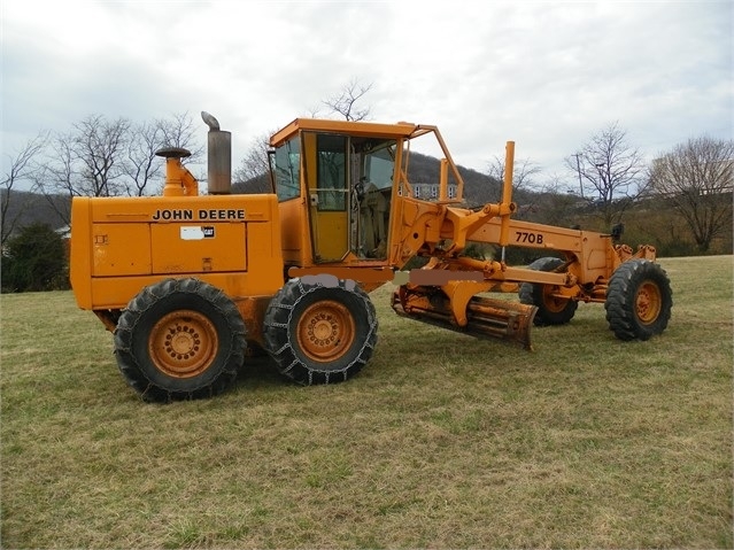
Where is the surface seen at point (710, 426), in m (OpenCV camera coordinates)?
(2.60, 1.15, 4.61)

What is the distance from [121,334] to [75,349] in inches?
135

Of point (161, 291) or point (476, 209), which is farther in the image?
point (476, 209)

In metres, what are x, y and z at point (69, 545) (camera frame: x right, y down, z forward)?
(-1.51, 1.38, 3.09)

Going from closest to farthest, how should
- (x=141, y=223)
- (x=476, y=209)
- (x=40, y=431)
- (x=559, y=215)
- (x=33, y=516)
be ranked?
(x=33, y=516) → (x=40, y=431) → (x=141, y=223) → (x=476, y=209) → (x=559, y=215)

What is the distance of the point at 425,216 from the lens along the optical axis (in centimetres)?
746

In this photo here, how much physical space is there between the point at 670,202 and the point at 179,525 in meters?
43.4

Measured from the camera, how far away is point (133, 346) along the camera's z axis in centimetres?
535

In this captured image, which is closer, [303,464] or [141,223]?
[303,464]

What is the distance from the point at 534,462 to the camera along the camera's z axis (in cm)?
400

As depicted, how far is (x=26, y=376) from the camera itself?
6.69 m

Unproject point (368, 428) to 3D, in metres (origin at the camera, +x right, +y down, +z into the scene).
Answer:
(0.01, 1.19, 4.70)

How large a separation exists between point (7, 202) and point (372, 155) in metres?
32.2

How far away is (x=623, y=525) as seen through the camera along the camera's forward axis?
10.3ft

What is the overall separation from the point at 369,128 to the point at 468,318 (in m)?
2.70

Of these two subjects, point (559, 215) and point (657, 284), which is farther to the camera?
point (559, 215)

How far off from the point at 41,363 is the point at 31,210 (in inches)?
1181

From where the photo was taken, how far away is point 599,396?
5457 mm

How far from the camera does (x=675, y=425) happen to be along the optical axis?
15.2 ft

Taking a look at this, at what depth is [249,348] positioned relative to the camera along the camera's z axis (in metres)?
6.87

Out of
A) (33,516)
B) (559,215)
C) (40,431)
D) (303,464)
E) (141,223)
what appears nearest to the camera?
(33,516)

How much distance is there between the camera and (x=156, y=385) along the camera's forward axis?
5.41 m

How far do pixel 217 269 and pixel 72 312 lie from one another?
318 inches
